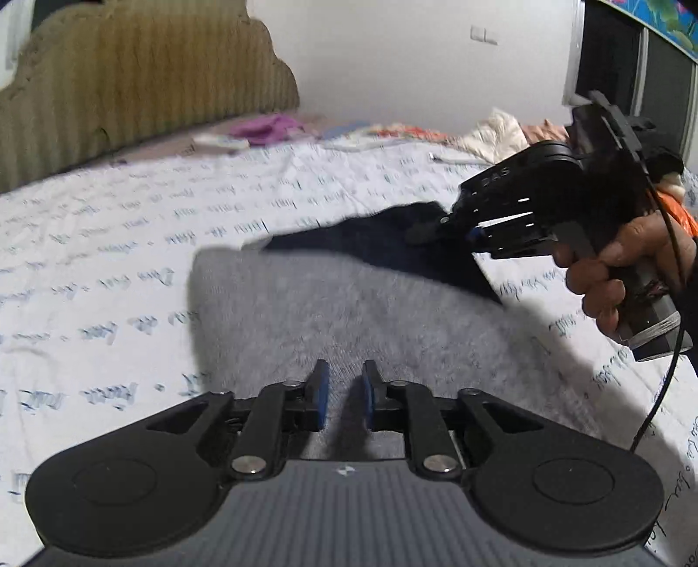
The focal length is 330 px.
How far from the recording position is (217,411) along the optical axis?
0.079 metres

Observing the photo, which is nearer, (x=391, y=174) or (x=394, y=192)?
(x=394, y=192)

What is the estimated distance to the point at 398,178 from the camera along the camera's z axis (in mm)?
549

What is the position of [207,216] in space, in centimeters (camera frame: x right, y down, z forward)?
(-16.5, -8.9, 36.3)

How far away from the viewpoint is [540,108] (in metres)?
1.501

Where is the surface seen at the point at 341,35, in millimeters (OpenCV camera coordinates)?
(-21, -1595, 1592)

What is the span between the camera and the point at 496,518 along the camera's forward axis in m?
0.042

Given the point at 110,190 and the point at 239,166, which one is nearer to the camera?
the point at 110,190

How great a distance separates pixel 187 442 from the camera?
0.062 meters

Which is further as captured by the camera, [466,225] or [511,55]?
[511,55]

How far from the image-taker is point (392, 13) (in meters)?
1.435

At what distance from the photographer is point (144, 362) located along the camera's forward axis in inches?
7.26

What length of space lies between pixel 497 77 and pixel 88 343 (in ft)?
7.037

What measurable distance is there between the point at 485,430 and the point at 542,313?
0.257 m

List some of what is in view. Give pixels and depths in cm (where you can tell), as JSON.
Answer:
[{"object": "grey garment", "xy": [349, 314]}, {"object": "olive headboard", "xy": [131, 87], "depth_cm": 78.5}]

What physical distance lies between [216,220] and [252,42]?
60.08 inches

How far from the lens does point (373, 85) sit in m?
1.742

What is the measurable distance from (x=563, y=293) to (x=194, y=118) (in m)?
1.430
